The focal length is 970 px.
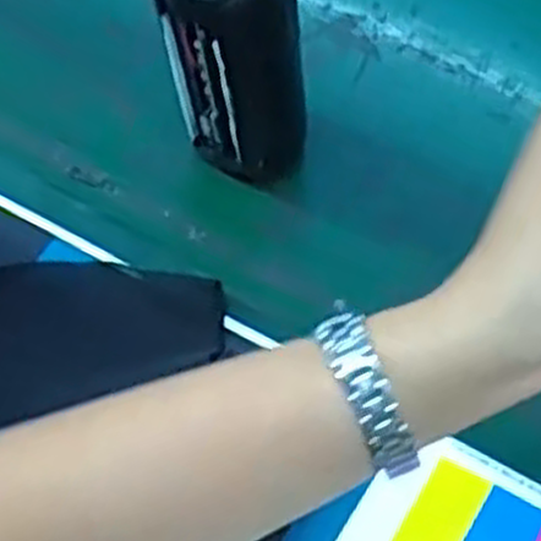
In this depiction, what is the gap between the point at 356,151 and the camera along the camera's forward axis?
54.6 cm

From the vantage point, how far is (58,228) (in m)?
0.510

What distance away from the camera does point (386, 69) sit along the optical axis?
57.8 cm

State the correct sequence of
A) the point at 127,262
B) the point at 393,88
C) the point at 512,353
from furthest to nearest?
1. the point at 393,88
2. the point at 127,262
3. the point at 512,353

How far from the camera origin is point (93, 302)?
1.560 ft

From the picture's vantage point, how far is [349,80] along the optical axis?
575 mm

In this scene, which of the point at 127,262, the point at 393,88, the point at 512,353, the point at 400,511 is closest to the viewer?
the point at 512,353

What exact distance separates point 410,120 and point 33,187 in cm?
21.0

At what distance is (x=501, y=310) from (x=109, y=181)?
0.297 m

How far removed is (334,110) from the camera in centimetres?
56.3

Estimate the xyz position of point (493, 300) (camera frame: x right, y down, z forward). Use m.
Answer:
(0.069, 0.009, 0.297)

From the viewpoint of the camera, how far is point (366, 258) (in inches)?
19.90

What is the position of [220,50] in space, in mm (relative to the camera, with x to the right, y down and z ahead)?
(-22, -97, 445)

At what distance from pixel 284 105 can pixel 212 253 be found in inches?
3.29

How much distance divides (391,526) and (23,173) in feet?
0.893

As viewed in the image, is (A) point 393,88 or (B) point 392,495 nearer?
(B) point 392,495

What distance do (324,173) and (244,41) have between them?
111 millimetres

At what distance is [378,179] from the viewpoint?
534 millimetres

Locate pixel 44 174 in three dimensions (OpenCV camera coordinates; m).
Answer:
(-0.120, -0.051, 0.537)

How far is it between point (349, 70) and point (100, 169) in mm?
155

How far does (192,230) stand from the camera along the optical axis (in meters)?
0.518

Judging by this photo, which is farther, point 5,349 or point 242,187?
point 242,187

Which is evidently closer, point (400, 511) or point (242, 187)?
point (400, 511)
